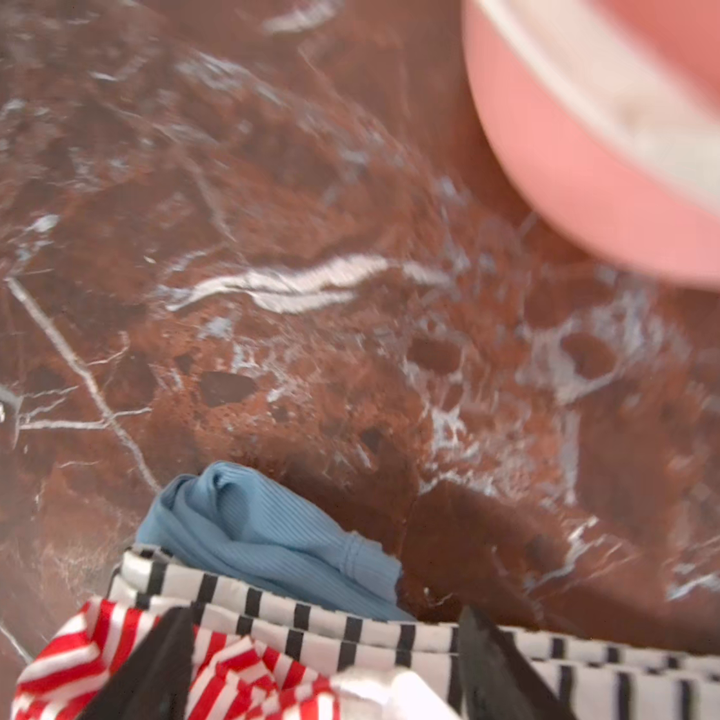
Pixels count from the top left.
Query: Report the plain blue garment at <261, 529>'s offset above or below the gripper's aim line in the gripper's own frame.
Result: Down by 1.2 in
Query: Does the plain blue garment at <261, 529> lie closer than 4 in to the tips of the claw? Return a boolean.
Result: True
